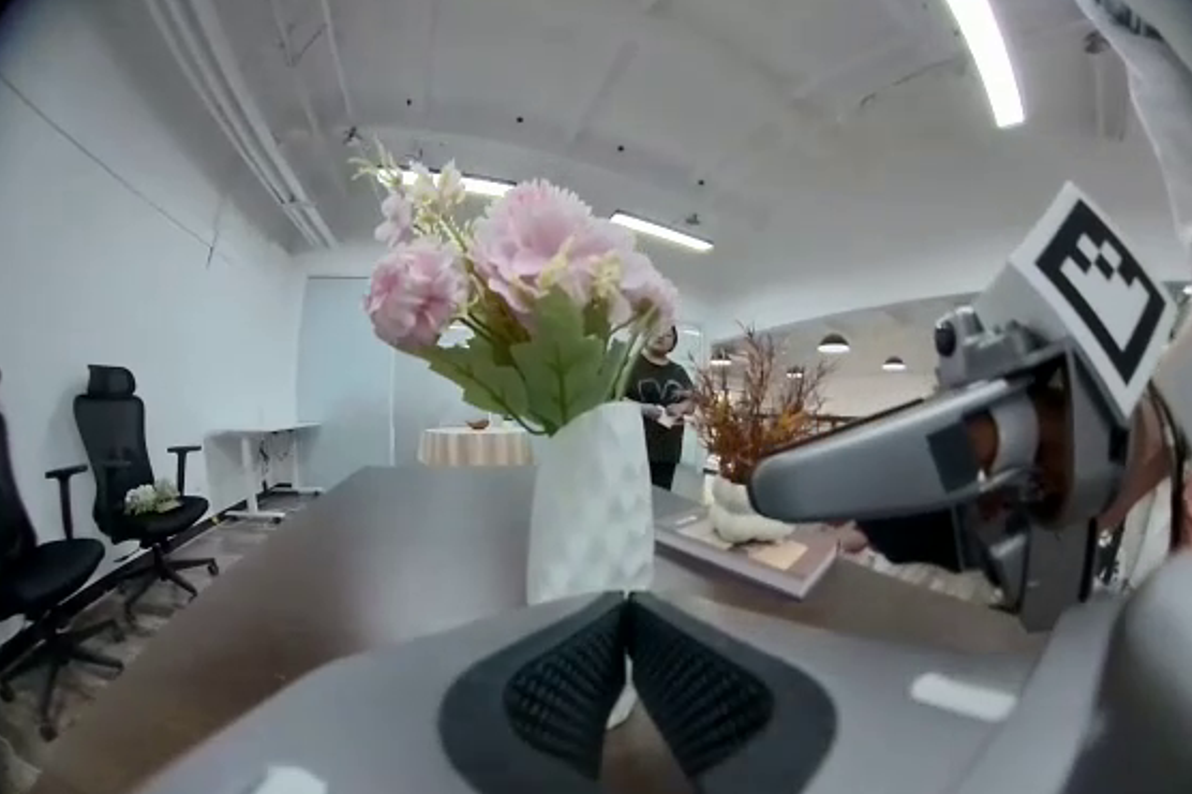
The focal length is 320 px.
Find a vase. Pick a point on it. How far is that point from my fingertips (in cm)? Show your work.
Where the fingertips would meet: pixel (638, 578), depth ≈ 11.0 cm
Vase: pixel (594, 501), depth ≈ 14.7 cm
Forward = object depth - fingertip depth = 14.7 - 11.0 = 3.7 cm
Right of the fingertips ≈ -1.8 cm
Down from the fingertips ≈ -2.0 cm
Straight-line distance = sqrt(forward^2 + right^2 + down^2) = sqrt(3.7^2 + (-1.8)^2 + (-2.0)^2) = 4.6 cm
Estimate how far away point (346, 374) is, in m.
2.793
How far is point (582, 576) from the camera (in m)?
0.146
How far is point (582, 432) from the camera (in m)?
0.151
